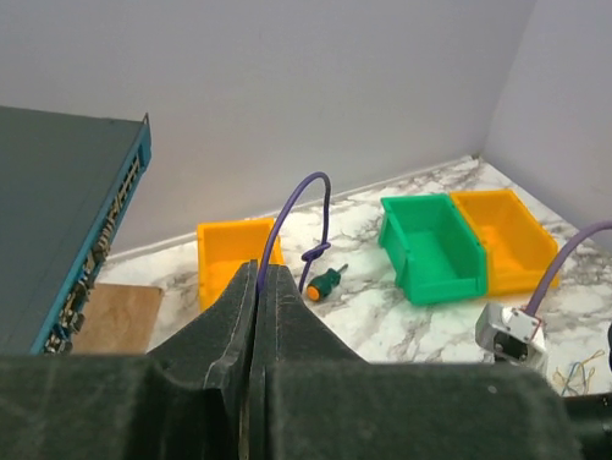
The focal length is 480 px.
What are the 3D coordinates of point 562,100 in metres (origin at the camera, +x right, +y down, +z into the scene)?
(0.468, -0.236, 0.879)

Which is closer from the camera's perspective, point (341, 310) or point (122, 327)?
point (122, 327)

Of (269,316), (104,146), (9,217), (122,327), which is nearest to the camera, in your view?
(269,316)

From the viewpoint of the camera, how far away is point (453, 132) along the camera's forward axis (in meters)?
0.99

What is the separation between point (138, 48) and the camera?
58.6 centimetres

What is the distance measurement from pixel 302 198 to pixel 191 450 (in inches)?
33.39

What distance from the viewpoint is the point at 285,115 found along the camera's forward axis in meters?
0.76

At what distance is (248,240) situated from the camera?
0.75m

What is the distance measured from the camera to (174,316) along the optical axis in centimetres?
69.1

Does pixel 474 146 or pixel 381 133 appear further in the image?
pixel 474 146

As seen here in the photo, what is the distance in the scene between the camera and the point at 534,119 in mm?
941

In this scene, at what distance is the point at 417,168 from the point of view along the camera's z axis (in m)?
1.01

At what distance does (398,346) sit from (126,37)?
543mm

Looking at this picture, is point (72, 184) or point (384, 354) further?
point (384, 354)

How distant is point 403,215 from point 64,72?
21.66 inches

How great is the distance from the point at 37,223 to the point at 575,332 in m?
0.72

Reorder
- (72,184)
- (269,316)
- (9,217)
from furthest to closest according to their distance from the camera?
(72,184), (9,217), (269,316)

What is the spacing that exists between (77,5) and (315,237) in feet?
1.64

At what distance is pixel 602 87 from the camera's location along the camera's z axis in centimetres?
80.8

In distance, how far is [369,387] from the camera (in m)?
0.03

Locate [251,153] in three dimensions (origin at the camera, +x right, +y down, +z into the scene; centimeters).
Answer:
(-9.0, -12.5, 78.0)

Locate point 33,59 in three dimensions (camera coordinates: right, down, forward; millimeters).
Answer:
(-318, -199, 536)
